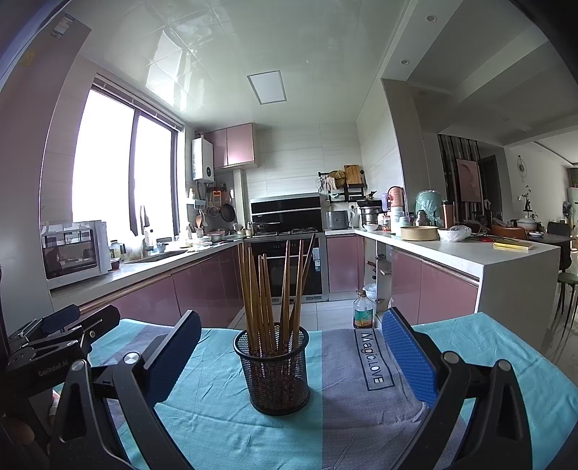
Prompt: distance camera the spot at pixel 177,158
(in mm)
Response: About 2202 millimeters

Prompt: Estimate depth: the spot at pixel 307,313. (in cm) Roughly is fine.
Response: About 223 centimeters

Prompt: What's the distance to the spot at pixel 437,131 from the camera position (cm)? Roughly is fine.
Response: About 255 centimeters

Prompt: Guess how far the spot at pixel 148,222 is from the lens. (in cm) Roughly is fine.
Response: About 131 centimeters

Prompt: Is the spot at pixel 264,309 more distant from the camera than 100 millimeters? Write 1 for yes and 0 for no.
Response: 1

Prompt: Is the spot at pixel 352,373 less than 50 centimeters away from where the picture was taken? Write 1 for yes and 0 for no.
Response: 1

